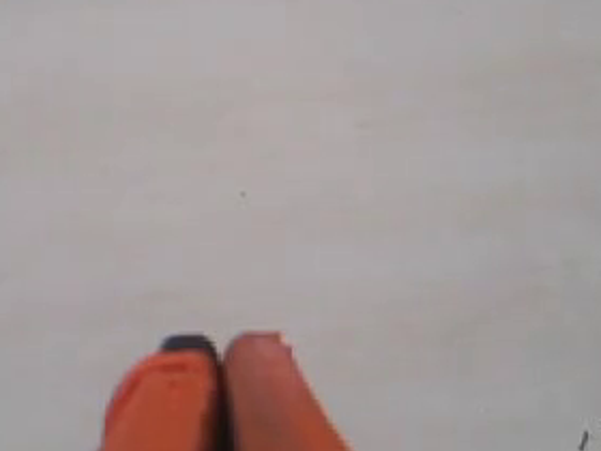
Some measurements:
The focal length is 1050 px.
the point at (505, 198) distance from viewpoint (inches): 18.4
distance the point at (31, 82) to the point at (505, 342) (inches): 11.3
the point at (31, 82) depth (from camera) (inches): 21.4
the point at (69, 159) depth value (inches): 19.2
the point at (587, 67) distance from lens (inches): 22.0
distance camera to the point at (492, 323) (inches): 16.0
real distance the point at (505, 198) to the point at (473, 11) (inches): 7.2
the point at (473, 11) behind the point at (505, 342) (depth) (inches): 8.5
